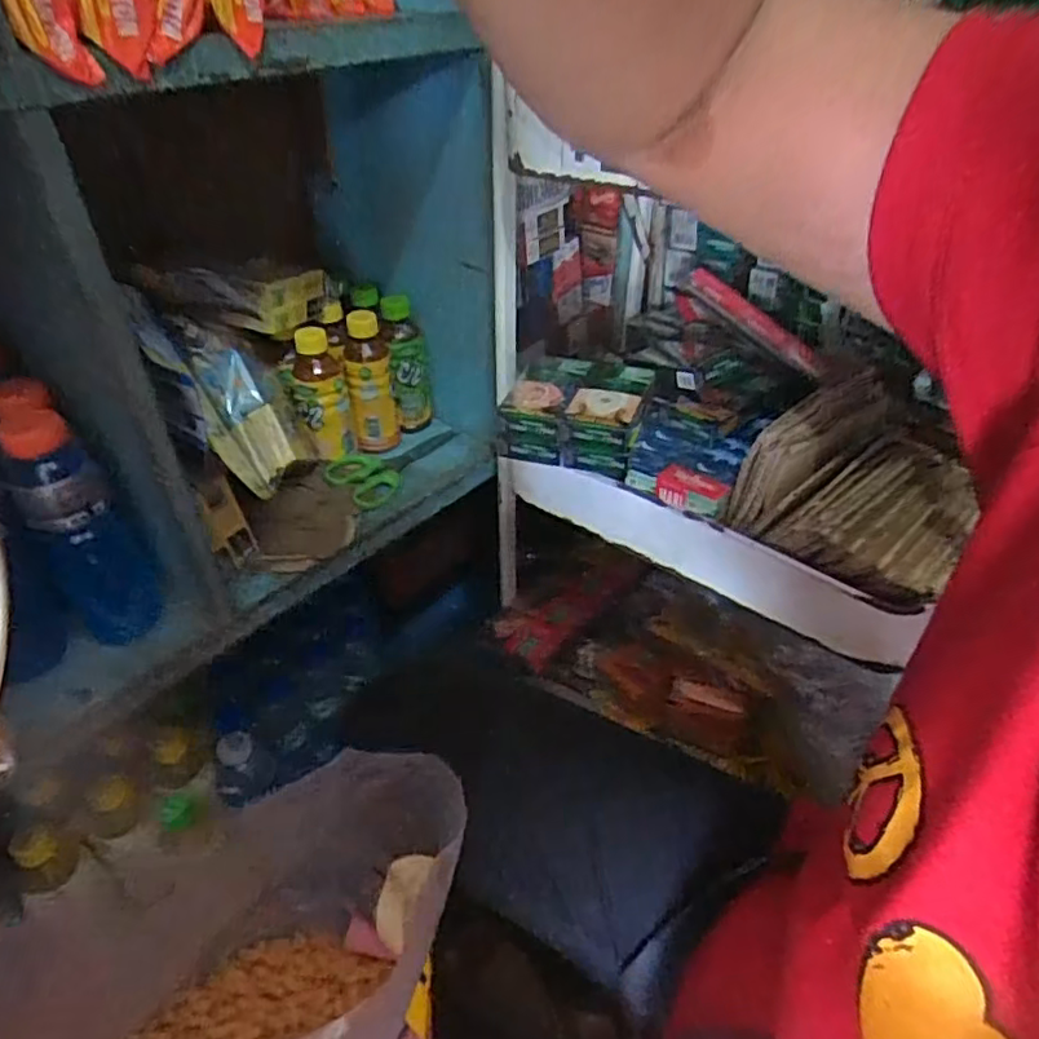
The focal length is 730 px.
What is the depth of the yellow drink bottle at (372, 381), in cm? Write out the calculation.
Opposite edges: (357, 309), (381, 453)
Physical size ~ 15.5 cm
Size in pixels = sqrt((381 - 357)**2 + (453 - 309)**2) = 146 px
Depth = focal length * physical size / size in pixels = 730 * 15.5 / 146 = 77.5 cm
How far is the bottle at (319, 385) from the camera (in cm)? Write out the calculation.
Opposite edges: (303, 325), (335, 460)
Physical size ~ 14.1 cm
Size in pixels = sqrt((335 - 303)**2 + (460 - 325)**2) = 139 px
Depth = focal length * physical size / size in pixels = 730 * 14.1 / 139 = 74.1 cm
